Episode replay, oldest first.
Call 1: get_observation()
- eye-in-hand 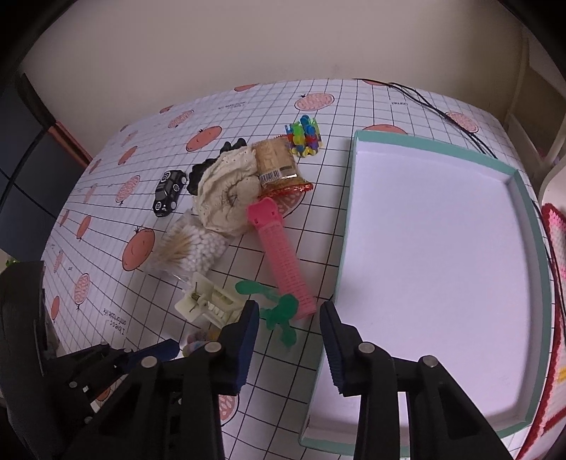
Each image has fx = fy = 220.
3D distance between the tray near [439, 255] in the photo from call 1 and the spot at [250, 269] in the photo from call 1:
172 millimeters.
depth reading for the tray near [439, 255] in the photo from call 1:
158 millimeters.
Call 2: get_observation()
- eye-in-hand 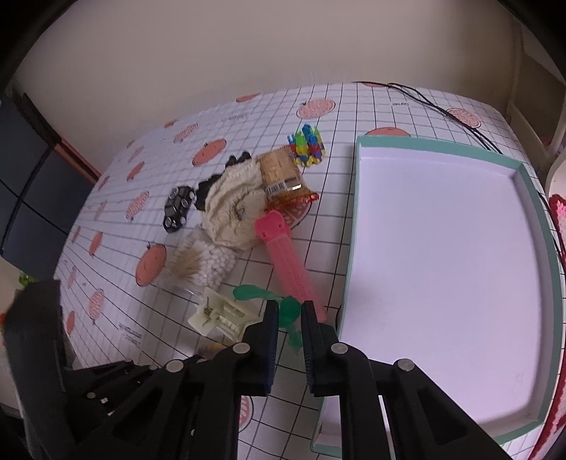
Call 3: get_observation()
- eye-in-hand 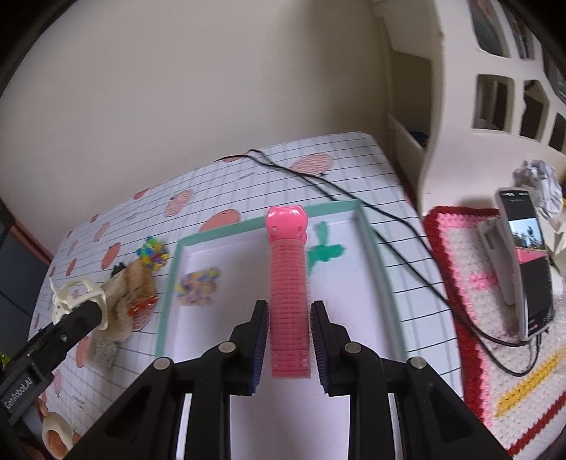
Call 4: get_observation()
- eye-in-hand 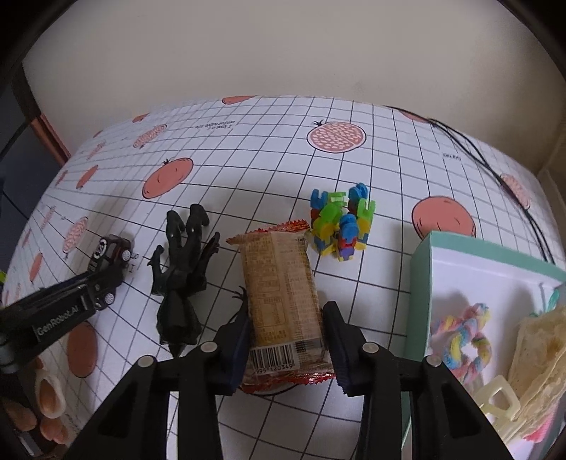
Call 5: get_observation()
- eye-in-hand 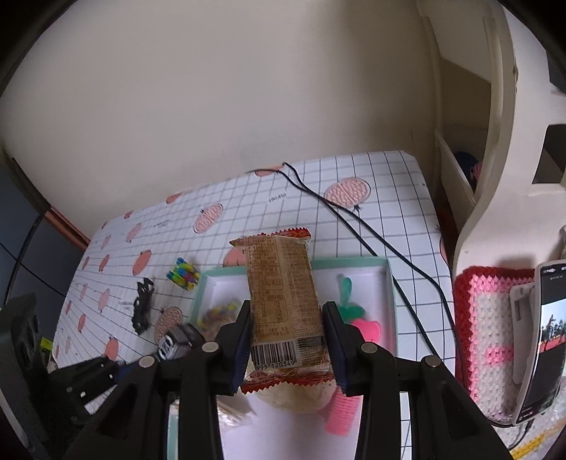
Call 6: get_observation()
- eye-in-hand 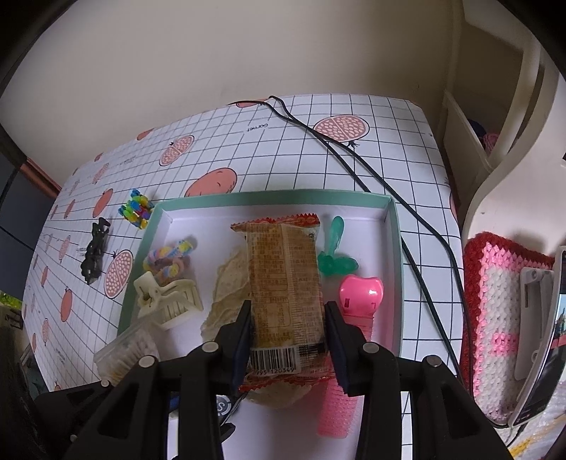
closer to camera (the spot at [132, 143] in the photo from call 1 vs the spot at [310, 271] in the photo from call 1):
The spot at [310, 271] in the photo from call 1.
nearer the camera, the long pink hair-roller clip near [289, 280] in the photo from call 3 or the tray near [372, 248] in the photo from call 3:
The long pink hair-roller clip.
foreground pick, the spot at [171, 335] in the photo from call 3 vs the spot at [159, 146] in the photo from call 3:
The spot at [171, 335] in the photo from call 3.
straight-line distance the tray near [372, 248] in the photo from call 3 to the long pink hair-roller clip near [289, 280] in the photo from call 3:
112 millimeters.
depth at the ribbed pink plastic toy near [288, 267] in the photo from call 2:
174 millimeters.
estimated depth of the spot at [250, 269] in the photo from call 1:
197 millimeters.
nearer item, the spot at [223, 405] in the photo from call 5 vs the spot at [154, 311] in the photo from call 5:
The spot at [223, 405] in the photo from call 5.
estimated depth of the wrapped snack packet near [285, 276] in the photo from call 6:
110 millimeters.
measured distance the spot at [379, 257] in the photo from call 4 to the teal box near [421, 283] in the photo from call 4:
38 millimeters.
